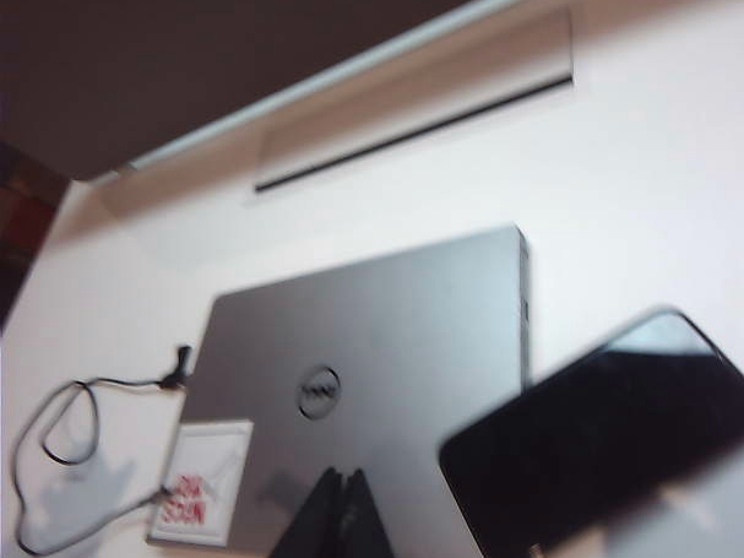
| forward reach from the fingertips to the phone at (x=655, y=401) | 0.159 m |
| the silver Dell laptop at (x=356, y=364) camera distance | 0.418 m |
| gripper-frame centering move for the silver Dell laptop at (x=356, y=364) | 0.029 m left, 0.193 m down |
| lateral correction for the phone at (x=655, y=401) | right |
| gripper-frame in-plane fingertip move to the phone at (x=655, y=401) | 0.141 m right, 0.129 m down |
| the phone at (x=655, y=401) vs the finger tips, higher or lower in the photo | higher |
